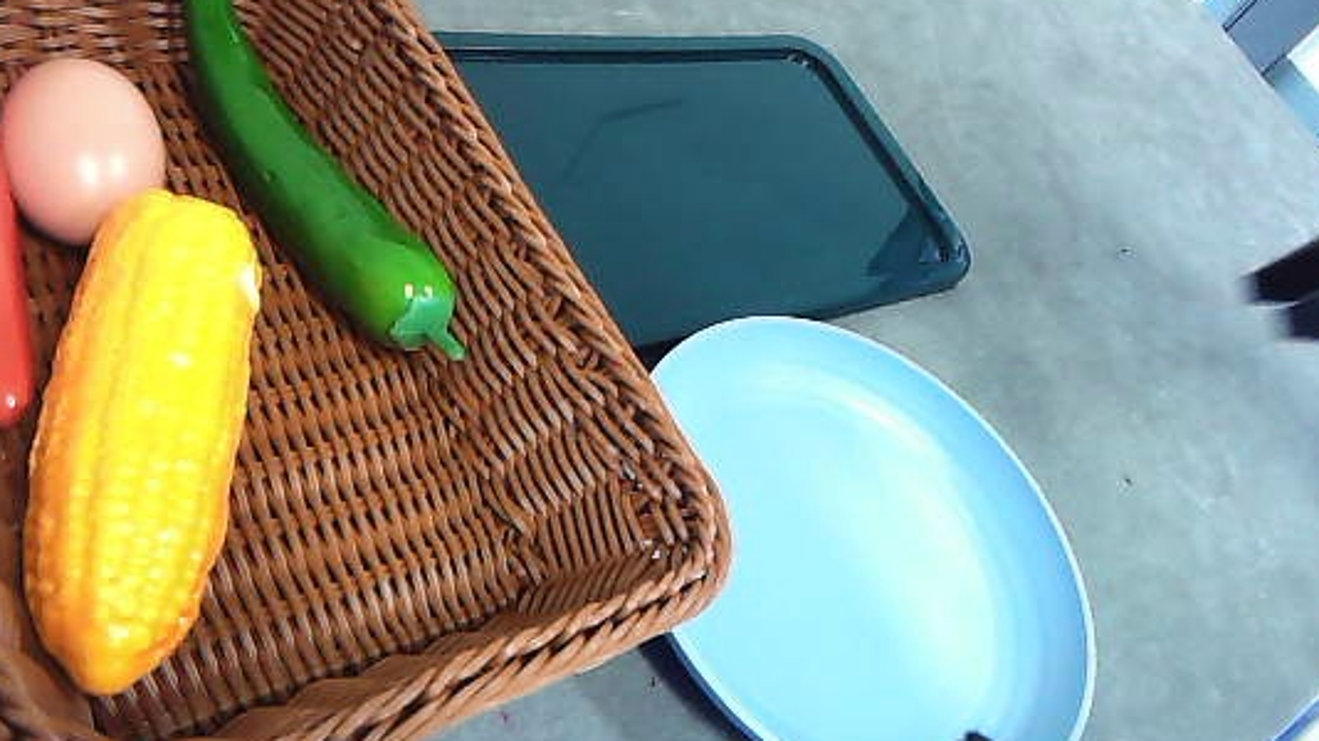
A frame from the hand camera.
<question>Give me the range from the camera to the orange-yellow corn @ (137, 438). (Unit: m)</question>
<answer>0.266</answer>
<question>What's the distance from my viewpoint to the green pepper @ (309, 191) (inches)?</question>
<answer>13.8</answer>
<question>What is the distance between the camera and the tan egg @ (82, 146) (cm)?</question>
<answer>30.8</answer>
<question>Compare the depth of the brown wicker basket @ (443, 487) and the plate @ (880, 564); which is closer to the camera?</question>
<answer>brown wicker basket</answer>
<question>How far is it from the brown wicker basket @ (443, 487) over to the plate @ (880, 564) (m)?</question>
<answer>0.174</answer>
